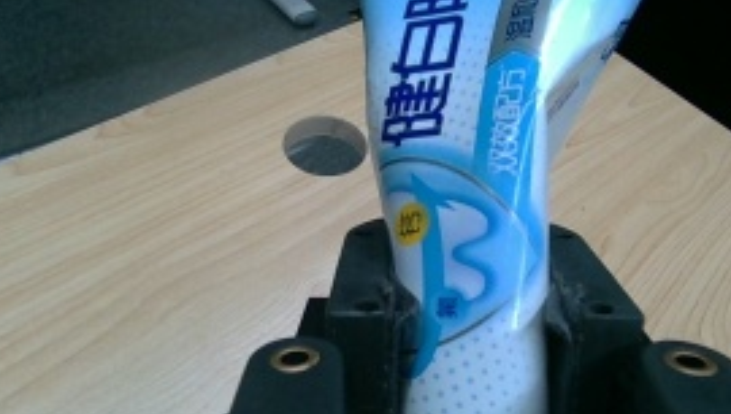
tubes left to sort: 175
What's the depth of the toothpaste tube at (477, 263) in this frame in mm?
Answer: 81
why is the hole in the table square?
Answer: it's not square, it's round
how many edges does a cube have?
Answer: a cube has 12 edges.
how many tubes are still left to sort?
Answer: there are 175 tubes left to sort.
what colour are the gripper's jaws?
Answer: the gripper's jaws are black.
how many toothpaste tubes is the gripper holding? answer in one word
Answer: one
